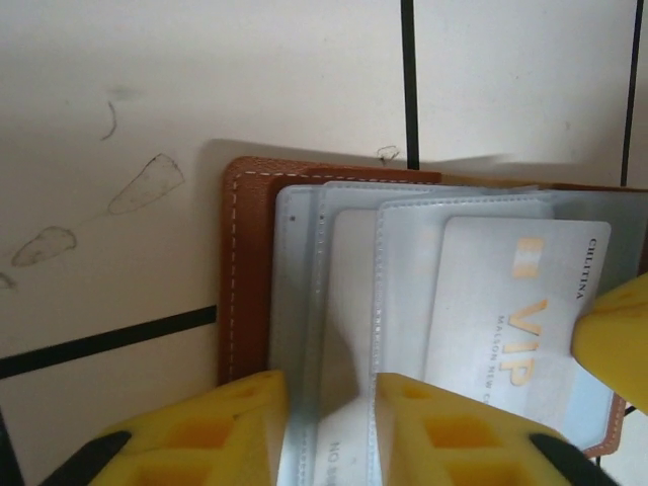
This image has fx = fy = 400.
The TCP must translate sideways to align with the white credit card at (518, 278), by 0.051 metres to the right.
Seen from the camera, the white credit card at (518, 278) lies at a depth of 0.107 metres.
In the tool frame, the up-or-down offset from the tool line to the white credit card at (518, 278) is 0.017 metres up.
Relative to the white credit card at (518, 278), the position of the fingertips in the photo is lower.
